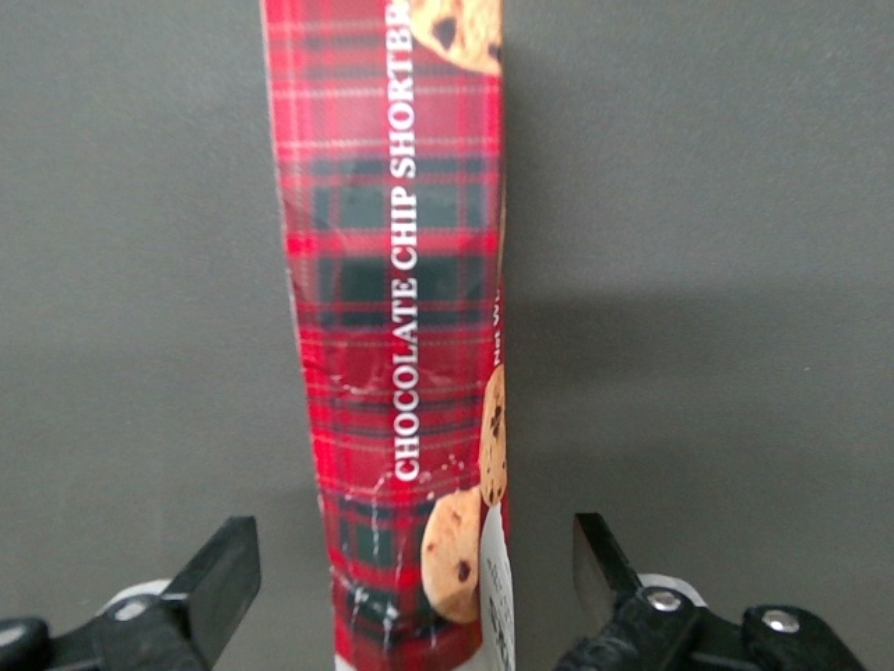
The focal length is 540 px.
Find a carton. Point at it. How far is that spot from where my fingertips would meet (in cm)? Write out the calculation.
Where the fingertips would meet: pixel (410, 516), depth ≈ 16.3 cm
Carton: pixel (411, 559), depth ≈ 10.1 cm
Ahead = object depth − fingertip depth = 10.1 − 16.3 = -6.2 cm
Right of the fingertips ≈ 0.5 cm
Down from the fingertips ≈ -1.2 cm
Straight-line distance = √(ahead² + right² + down²) = √((-6.2)² + 0.5² + (-1.2)²) = 6.3 cm
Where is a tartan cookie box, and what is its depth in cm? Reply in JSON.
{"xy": [398, 348], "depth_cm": 9.5}
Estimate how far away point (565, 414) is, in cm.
18.6
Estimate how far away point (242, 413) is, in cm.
18.9
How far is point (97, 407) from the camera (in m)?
0.190
